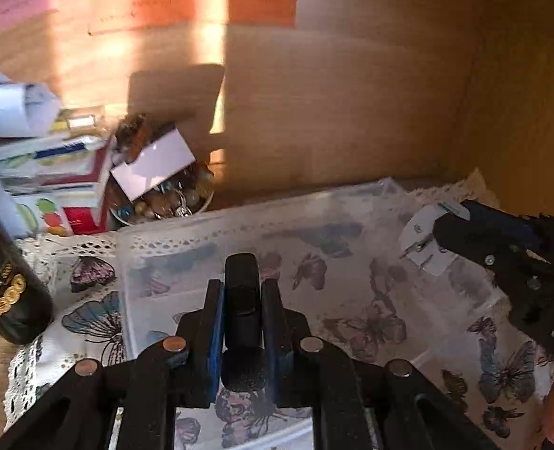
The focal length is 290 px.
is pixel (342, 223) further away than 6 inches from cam Yes
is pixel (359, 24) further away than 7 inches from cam Yes
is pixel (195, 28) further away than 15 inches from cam No
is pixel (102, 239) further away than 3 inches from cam Yes
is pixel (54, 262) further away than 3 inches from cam Yes
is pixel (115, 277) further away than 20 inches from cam No
